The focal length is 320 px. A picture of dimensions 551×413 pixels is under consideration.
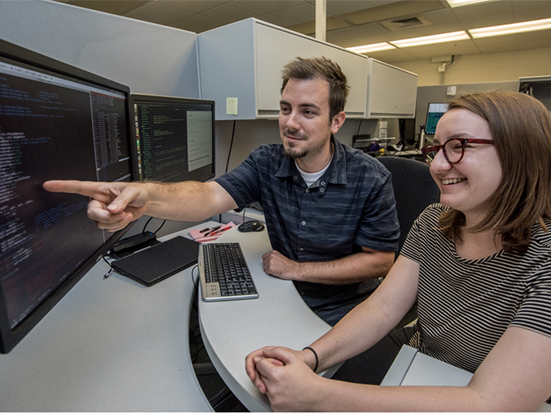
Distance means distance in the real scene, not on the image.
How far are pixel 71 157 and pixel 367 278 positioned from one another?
2.98 feet

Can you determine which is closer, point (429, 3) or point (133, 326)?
point (133, 326)

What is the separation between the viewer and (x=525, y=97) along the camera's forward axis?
1.93 feet

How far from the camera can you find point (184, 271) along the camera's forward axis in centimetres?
103

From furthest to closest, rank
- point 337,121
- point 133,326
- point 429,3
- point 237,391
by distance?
point 429,3
point 337,121
point 133,326
point 237,391

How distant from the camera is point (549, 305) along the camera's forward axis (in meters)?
0.49

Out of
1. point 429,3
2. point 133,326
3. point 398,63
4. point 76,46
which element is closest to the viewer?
point 133,326

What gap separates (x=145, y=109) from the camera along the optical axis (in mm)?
992

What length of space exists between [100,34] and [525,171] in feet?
4.10

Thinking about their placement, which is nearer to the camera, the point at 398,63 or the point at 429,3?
the point at 429,3

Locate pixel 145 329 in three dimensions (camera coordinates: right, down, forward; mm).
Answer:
(-305, 287, 741)

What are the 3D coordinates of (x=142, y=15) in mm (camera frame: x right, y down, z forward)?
(-1845, -2636, 4385)

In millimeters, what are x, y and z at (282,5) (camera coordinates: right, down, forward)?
(94, -2590, 4106)

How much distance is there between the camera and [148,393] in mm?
564

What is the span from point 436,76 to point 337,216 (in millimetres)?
7985

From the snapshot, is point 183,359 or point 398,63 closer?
point 183,359

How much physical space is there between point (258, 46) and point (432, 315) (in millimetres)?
1160

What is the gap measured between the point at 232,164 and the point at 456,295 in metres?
1.29

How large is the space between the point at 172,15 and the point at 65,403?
4958 mm

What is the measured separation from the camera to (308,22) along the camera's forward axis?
485 cm

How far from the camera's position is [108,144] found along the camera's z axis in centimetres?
78

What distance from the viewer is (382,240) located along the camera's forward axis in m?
1.09

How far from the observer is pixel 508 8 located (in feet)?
13.5
